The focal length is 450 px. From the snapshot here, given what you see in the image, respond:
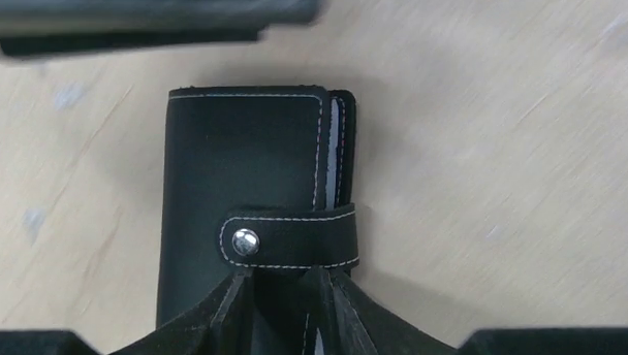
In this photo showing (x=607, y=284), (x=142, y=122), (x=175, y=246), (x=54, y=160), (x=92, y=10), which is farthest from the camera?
(x=54, y=160)

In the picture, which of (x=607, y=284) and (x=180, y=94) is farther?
(x=180, y=94)

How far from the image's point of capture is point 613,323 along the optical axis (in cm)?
13.7

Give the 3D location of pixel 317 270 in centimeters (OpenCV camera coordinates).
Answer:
(0.1, 3.0, 14.4)

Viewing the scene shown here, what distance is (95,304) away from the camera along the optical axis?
214 millimetres

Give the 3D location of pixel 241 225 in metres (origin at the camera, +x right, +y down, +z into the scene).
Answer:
(-0.025, 0.016, 0.149)

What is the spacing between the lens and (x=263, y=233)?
14.7 cm

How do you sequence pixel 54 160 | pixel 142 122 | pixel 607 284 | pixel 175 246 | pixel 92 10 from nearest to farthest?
pixel 92 10
pixel 607 284
pixel 175 246
pixel 142 122
pixel 54 160

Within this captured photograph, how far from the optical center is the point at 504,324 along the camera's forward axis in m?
0.148

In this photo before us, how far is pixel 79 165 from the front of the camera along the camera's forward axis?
222mm

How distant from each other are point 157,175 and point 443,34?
0.134 meters

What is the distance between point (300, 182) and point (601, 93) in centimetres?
9.7

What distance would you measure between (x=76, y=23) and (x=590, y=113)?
0.469 feet

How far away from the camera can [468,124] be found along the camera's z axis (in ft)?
0.508

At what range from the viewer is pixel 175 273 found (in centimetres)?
15.8

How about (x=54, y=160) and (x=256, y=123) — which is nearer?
(x=256, y=123)

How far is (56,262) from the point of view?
0.225 meters

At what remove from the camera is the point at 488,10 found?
0.505ft

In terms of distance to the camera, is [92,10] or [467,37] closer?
[92,10]

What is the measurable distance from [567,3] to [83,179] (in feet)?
0.715

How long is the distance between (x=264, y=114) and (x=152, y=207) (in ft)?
0.279

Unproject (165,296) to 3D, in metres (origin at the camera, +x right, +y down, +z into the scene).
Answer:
(-0.054, 0.043, 0.159)

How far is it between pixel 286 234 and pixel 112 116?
0.123m
